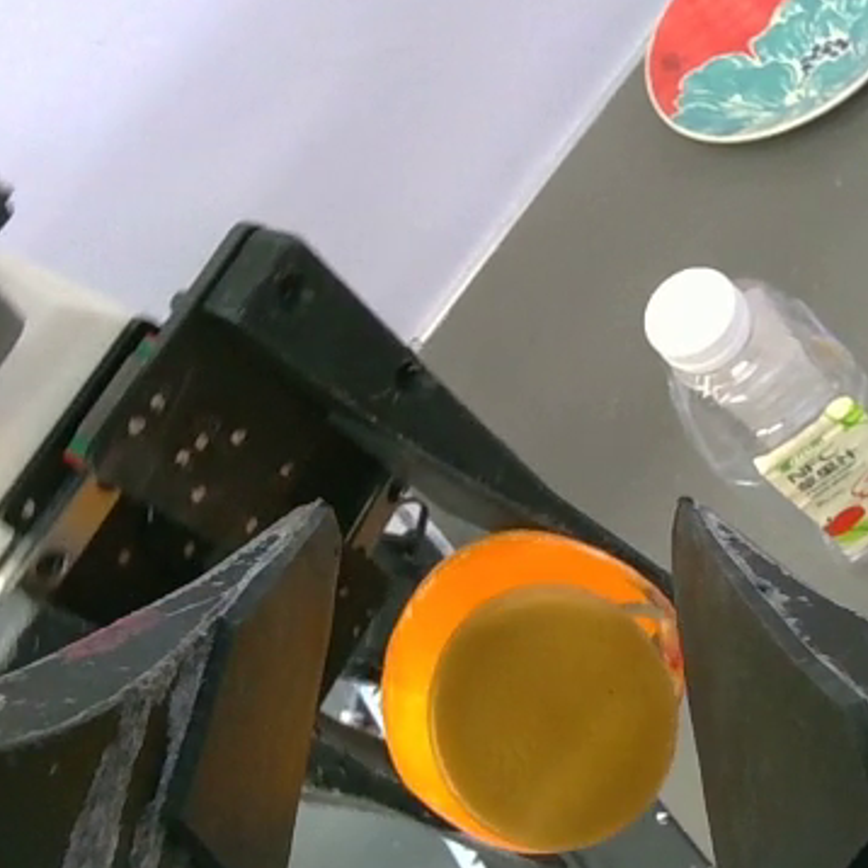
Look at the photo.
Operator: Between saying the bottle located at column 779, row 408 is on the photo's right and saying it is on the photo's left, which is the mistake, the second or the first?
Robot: the second
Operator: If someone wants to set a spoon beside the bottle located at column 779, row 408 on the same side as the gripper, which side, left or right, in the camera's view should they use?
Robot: left
